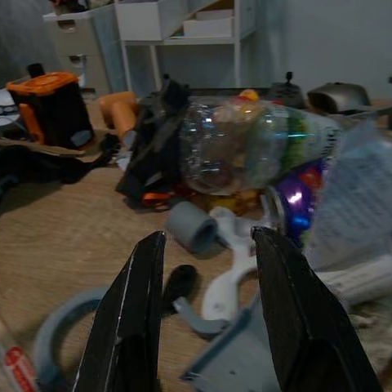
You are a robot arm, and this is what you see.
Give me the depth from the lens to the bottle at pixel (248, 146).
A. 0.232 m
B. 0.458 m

A

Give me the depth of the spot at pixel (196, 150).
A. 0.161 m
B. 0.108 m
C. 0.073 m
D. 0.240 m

D

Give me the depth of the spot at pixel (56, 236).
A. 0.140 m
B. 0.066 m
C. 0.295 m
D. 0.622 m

C

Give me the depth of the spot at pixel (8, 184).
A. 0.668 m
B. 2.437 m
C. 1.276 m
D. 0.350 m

D

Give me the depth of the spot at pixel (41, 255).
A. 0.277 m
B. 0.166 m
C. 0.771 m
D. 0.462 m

A

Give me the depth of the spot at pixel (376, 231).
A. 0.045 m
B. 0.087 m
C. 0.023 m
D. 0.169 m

D

